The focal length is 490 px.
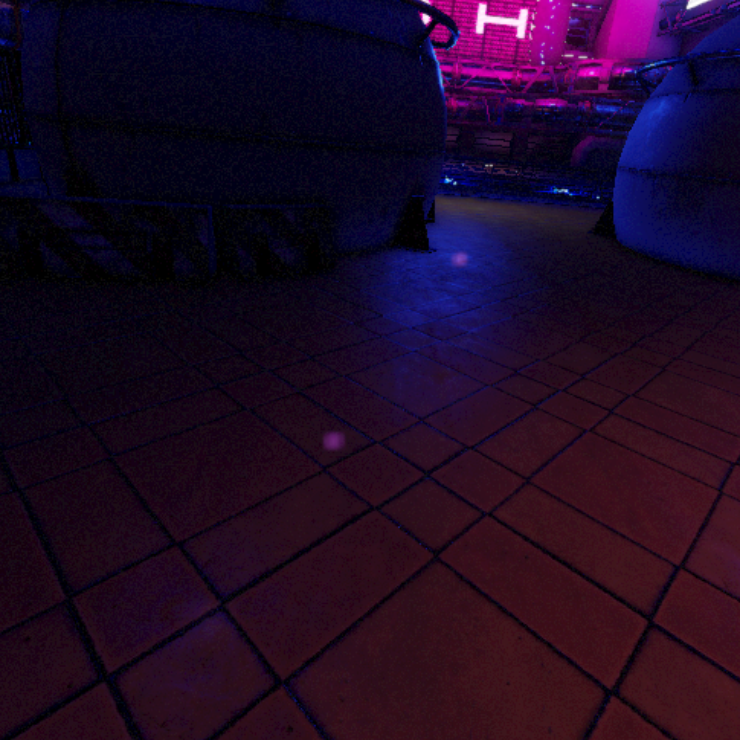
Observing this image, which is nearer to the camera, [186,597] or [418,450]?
[186,597]

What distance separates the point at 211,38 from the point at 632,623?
7483 millimetres

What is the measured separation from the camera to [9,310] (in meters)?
5.00

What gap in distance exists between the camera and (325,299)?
5.93m

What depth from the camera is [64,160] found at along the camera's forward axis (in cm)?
742

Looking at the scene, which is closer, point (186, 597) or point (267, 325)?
point (186, 597)

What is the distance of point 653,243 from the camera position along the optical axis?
31.8 feet

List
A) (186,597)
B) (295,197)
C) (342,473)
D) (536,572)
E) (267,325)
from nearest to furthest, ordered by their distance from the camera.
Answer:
(186,597) → (536,572) → (342,473) → (267,325) → (295,197)

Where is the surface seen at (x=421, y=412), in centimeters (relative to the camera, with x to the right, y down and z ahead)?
(40, 31, 368)

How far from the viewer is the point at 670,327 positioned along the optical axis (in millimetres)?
5846

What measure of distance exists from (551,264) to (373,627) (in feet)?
25.9

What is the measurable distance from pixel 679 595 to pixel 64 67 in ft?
29.0

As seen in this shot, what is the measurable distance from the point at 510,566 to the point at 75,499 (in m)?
2.25

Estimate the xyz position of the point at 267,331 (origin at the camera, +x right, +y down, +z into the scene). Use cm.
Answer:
(-99, -40, 491)

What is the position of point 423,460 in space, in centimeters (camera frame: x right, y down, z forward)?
(35, 56, 316)

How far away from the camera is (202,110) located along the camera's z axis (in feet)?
21.1

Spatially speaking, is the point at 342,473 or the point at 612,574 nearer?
the point at 612,574

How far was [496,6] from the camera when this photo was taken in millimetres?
36955

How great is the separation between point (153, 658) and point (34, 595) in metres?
0.64

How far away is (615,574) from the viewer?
240 centimetres

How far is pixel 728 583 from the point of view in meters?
2.37

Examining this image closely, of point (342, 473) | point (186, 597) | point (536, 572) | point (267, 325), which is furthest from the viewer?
point (267, 325)

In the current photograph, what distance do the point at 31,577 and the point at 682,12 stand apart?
1746 inches
